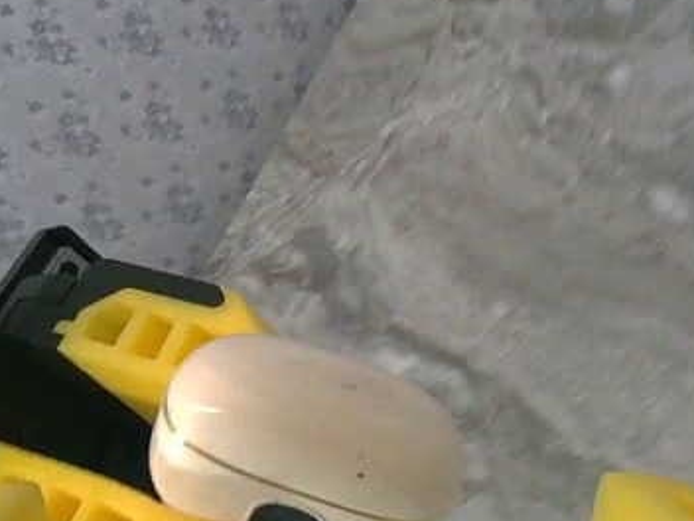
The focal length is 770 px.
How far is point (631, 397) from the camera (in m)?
0.379
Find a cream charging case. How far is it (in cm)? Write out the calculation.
Position in the image: (298, 445)
Opposite edges: (168, 392), (449, 512)
Apparent size = √((449 − 168)² + (512 − 392)²) = 306 px
Physical size ≈ 5.3 cm
Depth = focal length × physical size ÷ apparent size = 770 × 5.3 ÷ 306 = 13.3 cm
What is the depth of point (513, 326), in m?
0.452
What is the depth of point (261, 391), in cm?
13.1
